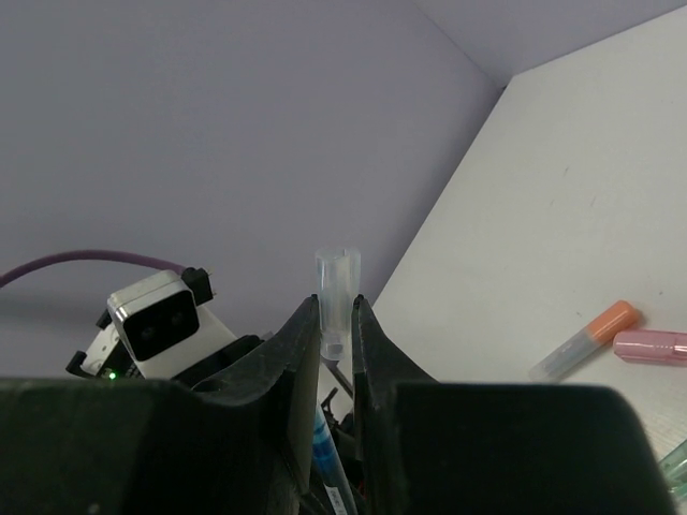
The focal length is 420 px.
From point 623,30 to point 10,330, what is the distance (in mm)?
1053

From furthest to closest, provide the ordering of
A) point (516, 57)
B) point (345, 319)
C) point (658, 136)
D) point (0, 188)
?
point (516, 57)
point (0, 188)
point (658, 136)
point (345, 319)

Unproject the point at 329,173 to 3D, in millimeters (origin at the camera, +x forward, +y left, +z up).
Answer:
(818, 47, 157)

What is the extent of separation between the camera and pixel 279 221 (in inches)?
31.22

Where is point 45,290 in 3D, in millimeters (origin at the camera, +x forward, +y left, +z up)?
(655, 484, -56)

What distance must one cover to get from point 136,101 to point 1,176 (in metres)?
0.229

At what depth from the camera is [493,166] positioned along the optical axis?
73.8 centimetres

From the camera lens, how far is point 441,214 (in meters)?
0.802

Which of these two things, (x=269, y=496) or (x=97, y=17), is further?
(x=97, y=17)

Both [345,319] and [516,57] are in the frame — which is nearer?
[345,319]

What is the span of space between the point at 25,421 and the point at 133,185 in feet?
2.495

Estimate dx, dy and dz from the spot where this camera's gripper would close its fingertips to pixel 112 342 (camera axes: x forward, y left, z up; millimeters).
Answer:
(155, 170, -45)

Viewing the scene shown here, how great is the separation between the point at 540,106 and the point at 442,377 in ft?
1.612

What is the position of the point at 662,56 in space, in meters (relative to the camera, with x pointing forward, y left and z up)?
(0.539, -0.401, 0.256)

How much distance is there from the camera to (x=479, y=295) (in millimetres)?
578

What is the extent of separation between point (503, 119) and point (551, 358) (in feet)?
1.779

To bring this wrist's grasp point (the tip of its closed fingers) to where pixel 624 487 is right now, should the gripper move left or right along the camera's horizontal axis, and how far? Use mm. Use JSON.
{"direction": "right", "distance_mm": 25}

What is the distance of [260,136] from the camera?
0.767 meters

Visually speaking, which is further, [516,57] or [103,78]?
[516,57]

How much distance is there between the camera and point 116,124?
2.236 feet

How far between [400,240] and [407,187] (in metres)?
0.112

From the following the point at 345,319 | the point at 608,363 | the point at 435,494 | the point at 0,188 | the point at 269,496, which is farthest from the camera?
the point at 0,188

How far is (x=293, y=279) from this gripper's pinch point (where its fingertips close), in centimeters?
67.2

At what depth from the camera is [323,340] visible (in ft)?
0.474

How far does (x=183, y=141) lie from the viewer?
721 mm

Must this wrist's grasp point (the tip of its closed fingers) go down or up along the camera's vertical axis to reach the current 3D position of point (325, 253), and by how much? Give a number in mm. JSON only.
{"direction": "up", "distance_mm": 19}

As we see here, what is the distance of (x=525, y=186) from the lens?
2.069 feet
